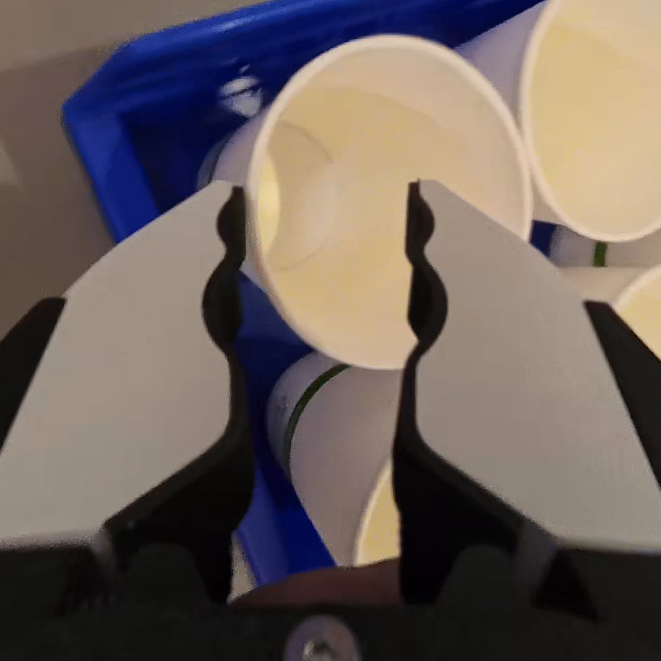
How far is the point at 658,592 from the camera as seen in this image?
6.3 centimetres

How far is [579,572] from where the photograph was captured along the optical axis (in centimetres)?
6.5

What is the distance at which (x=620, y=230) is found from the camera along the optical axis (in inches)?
7.88

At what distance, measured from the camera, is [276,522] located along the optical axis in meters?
0.25

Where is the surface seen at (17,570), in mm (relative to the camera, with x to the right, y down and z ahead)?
(-30, 22, 63)

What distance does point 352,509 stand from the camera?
0.19 m

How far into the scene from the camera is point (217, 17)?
0.14 meters

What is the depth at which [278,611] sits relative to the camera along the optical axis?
2.25 inches

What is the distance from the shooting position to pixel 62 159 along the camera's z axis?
222 millimetres

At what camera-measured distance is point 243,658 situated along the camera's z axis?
54 mm
